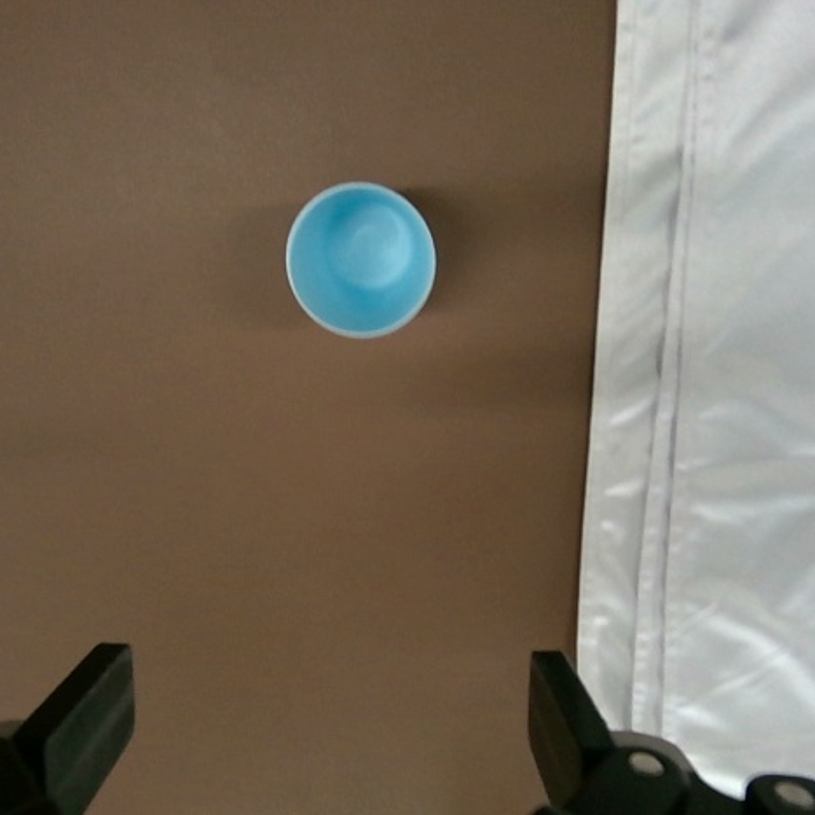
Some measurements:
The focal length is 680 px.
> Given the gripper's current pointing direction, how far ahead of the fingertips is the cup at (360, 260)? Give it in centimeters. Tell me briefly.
25.6 centimetres forward.
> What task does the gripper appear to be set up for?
Probably picking up the blue cup
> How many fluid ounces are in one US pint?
There are 16 US fluid ounces in one US pint.
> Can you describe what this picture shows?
An empty light blue cup or small bowl sits on a plain brown surface beside shiny whitish fabric, with two dark gripper fingers at the bottom edge.
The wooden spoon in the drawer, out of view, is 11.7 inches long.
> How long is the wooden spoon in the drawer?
The wooden spoon is 11.7 inches long.
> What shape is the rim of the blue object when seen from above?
Round, like a circle
